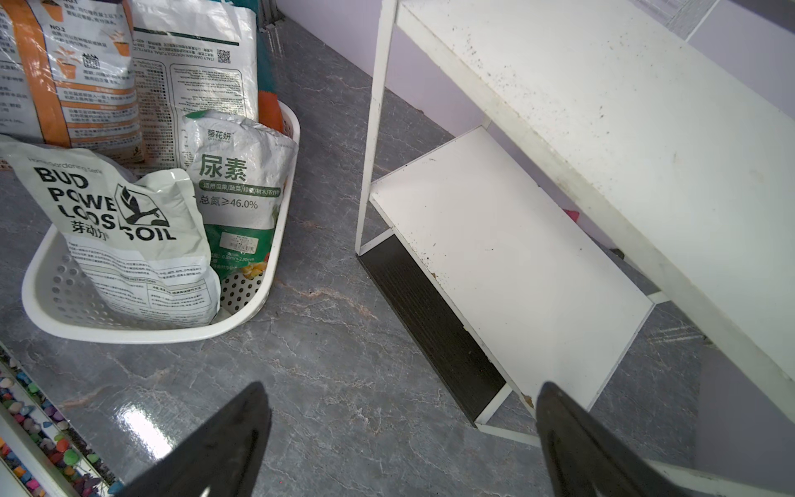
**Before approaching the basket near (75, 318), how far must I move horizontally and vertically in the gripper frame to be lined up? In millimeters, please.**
345 millimetres to the left, then 112 millimetres down.

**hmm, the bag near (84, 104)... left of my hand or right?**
Left.

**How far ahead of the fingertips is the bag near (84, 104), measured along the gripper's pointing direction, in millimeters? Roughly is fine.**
Approx. 215 millimetres.

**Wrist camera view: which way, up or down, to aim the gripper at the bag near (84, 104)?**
Up.

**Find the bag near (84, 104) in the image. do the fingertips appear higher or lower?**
Lower.

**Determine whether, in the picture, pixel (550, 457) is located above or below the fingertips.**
Below.

